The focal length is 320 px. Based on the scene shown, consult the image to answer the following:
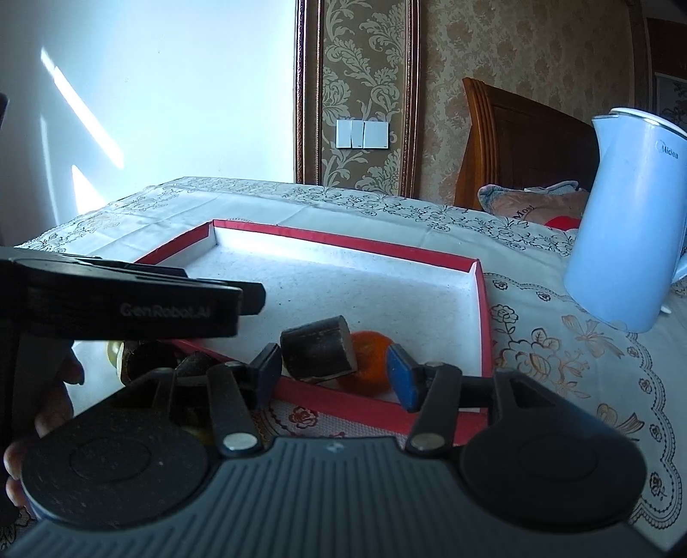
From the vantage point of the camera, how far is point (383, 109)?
36.49 inches

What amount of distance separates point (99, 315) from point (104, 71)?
3.564ft

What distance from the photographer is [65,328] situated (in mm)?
71

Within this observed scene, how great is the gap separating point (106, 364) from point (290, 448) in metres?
0.232

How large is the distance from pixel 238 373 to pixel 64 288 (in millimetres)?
61

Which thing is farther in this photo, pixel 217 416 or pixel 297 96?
pixel 297 96

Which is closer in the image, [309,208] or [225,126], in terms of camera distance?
[309,208]

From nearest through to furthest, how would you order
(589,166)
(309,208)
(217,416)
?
(217,416), (309,208), (589,166)

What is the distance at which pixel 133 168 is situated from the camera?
2.753 feet

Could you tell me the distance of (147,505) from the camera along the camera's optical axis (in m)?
0.034

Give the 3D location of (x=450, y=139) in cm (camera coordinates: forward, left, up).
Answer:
(109.4, -44.7, 50.6)

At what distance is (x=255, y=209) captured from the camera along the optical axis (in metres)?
0.527

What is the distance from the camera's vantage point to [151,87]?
0.745 m

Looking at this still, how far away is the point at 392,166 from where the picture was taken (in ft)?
3.365

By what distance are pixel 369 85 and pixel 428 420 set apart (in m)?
1.025

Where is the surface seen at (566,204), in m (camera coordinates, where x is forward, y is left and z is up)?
(0.969, -0.894, 0.255)

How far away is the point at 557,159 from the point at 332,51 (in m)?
1.142

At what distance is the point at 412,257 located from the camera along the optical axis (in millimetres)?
315

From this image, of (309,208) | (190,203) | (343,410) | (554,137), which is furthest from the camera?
(554,137)

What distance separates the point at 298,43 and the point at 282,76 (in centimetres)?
11.2

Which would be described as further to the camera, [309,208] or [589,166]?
[589,166]

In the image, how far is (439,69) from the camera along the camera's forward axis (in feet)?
3.142

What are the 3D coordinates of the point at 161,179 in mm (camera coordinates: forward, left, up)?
(884, 546, 292)
